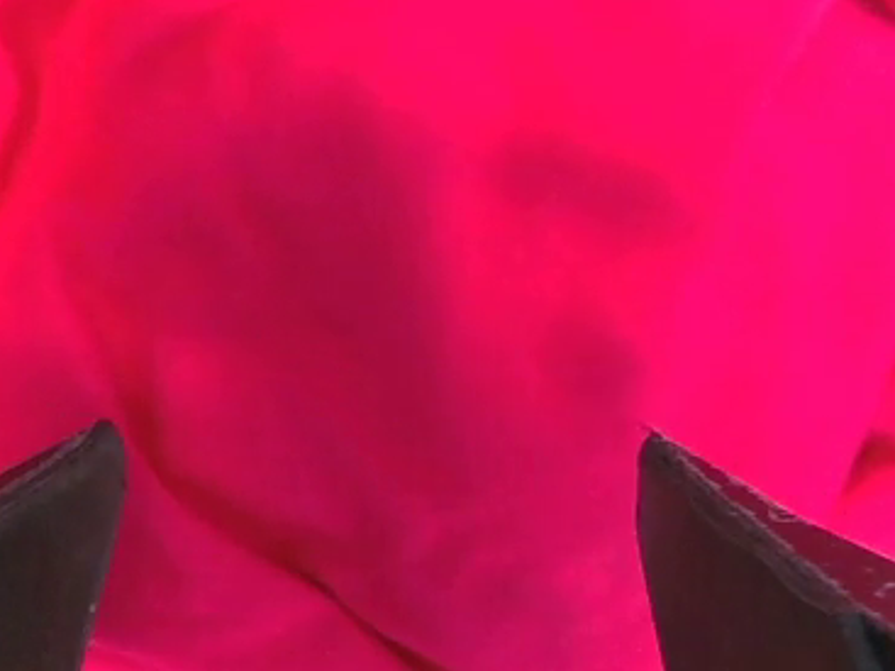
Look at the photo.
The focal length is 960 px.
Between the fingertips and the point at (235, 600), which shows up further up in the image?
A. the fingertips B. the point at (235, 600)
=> A. the fingertips
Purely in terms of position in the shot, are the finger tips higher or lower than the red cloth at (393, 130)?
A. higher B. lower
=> B. lower
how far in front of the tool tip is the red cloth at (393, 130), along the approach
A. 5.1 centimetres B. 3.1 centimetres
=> A. 5.1 centimetres
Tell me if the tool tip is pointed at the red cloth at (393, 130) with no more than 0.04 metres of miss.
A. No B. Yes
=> B. Yes
